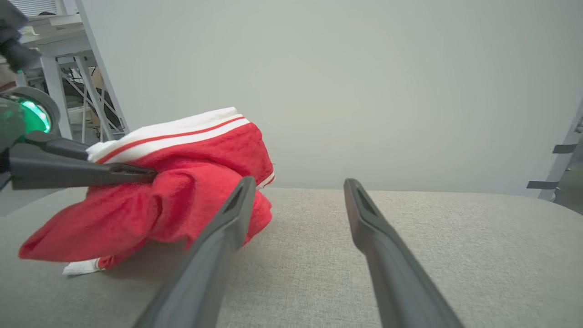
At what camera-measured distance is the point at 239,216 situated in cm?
8.3

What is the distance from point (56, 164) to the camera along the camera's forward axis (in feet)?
0.415

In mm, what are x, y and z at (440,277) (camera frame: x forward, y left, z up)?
(226, -156, -119)

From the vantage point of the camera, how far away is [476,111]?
45.6 cm

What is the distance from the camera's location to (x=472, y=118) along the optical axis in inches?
18.25

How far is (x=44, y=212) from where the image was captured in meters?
0.411

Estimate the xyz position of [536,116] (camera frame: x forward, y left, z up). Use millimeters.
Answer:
(431, -503, 95)

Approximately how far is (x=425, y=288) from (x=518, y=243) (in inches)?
12.78

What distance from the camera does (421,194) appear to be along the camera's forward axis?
39.0 cm

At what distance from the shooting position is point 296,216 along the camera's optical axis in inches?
13.31

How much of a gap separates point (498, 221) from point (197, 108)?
681mm

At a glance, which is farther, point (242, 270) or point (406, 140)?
point (406, 140)

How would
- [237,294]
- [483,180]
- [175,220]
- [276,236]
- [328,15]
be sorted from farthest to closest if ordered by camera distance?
[483,180]
[328,15]
[276,236]
[237,294]
[175,220]

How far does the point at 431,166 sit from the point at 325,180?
10.23 inches

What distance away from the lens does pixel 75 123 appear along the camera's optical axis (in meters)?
2.417

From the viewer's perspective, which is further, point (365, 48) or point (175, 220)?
point (365, 48)

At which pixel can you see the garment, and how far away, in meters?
(196,182), 0.160 meters

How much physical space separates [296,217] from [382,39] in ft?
1.273
